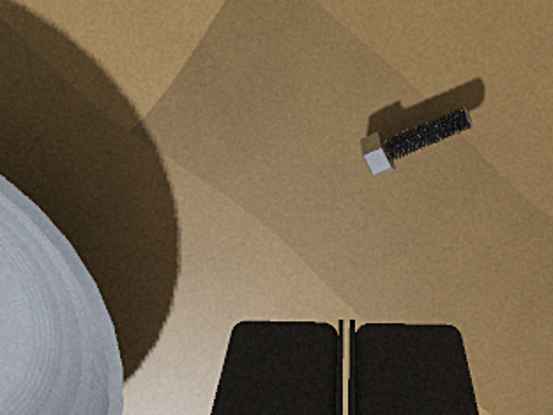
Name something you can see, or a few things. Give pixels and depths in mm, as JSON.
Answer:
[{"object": "bolt", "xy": [410, 140], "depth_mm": 192}]

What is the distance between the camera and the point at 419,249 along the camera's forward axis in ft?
0.681

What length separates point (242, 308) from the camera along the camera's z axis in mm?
219

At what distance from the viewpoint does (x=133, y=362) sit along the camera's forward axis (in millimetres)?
229

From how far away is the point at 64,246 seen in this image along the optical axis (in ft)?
0.633

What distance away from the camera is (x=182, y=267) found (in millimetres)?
217
